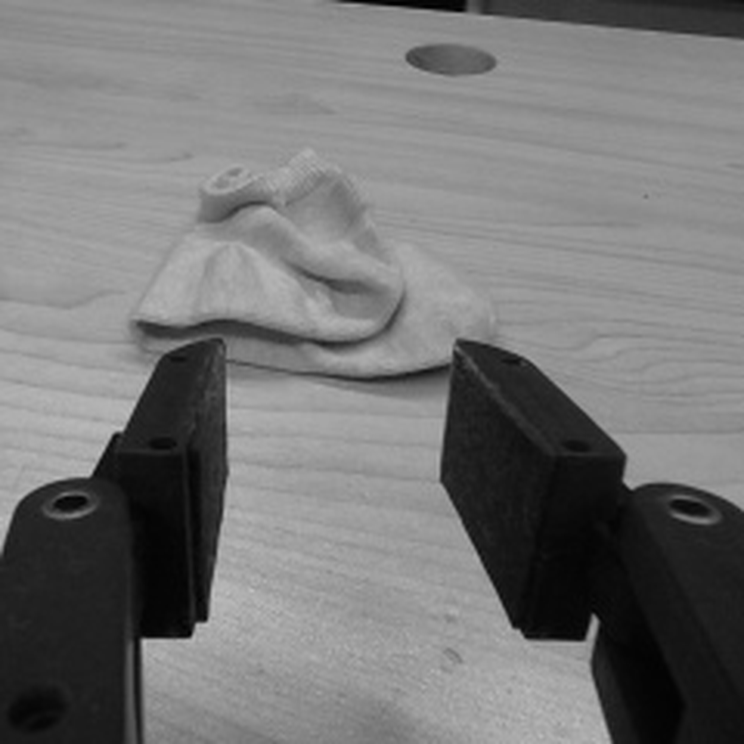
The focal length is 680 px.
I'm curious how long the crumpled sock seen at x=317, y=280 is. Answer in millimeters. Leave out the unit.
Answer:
95
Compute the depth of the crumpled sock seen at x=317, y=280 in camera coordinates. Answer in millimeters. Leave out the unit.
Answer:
197
